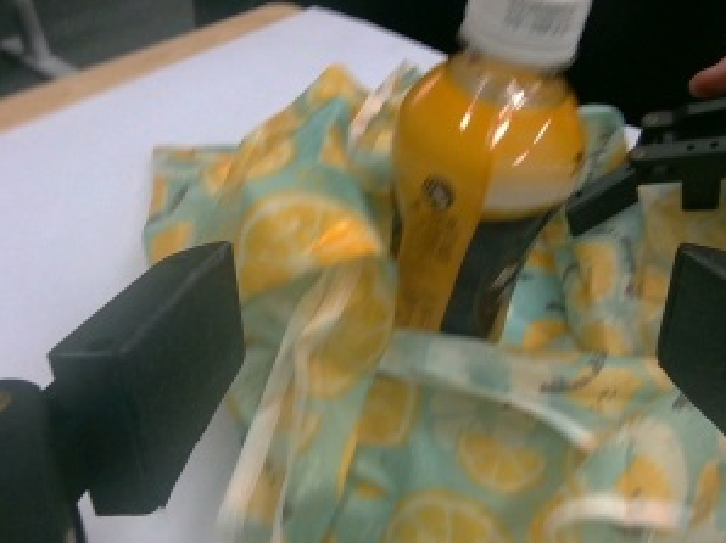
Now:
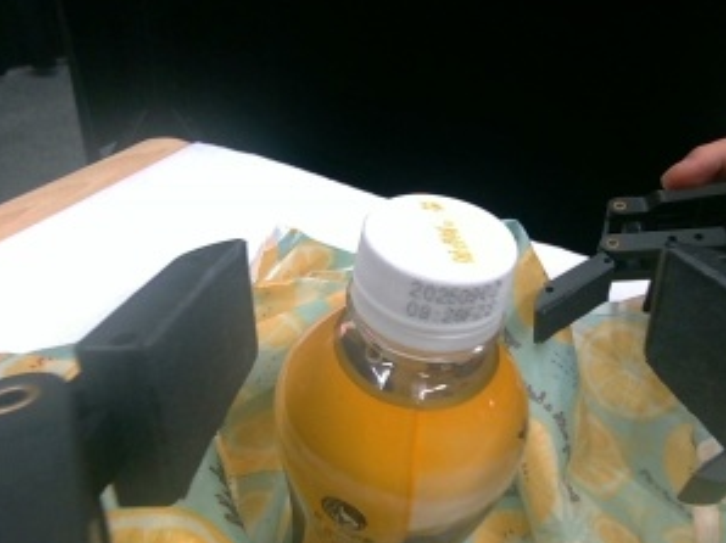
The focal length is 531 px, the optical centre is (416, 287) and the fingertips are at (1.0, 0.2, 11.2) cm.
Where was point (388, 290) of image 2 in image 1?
[494, 3]
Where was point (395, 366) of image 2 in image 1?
[491, 75]
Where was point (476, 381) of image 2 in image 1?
[549, 101]
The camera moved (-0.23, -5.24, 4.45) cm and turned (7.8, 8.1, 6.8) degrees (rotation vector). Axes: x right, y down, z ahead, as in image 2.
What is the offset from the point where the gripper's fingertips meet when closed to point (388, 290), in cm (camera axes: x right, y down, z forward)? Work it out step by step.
Same point in image 1: (494, 3)
Lens distortion: small
Without the rotation = (494, 3) rotated by (-7.8, -8.1, -6.8) degrees = (388, 89)
Shift in y = 89 - 290 = -201 px
Pixels from centre = 89 - 287 = -198 px
Depth = (focal length · move down - pixels from centre · move ahead) / shift = (531 · (-5.24) - (-198) · 4.45) / (-201) = (-2782.44 - (-881.1)) / (-201) = -1901.34 / (-201) = 9.5 cm
Right of the camera = (x - centre x) · depth / focal length = (388 - 416) · 9.5 / 531 = -0.5 cm
Down from the camera = (y - centre y) · depth / focal length = (290 - 287) · 9.5 / 531 = 0.1 cm
From the fingertips = (right, down, depth) - fingertips = (-0.5, 0.1, 9.5) - (1.0, 0.2, 11.2) = (-1.5, -0.1, -1.7) cm
Would closing now pinch that exact spot? yes
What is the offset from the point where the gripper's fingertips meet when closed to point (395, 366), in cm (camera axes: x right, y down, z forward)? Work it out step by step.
Same point in image 1: (491, 75)
Lens distortion: small
Without the rotation = (491, 75) rotated by (-7.8, -8.1, -6.8) degrees = (394, 153)
Shift in y = 153 - 366 = -213 px
Pixels from centre = 153 - 287 = -134 px
Depth = (focal length · move down - pixels from centre · move ahead) / shift = (531 · (-5.24) - (-134) · 4.45) / (-213) = (-2782.44 - (-596.3)) / (-213) = -2186.14 / (-213) = 10.3 cm
Right of the camera = (x - centre x) · depth / focal length = (395 - 416) · 10.3 / 531 = -0.4 cm
Down from the camera = (y - centre y) · depth / focal length = (366 - 287) · 10.3 / 531 = 1.5 cm
From the fingertips = (right, down, depth) - fingertips = (-0.4, 1.5, 10.3) - (1.0, 0.2, 11.2) = (-1.4, 1.3, -0.9) cm
Would closing now pinch that exact spot? yes
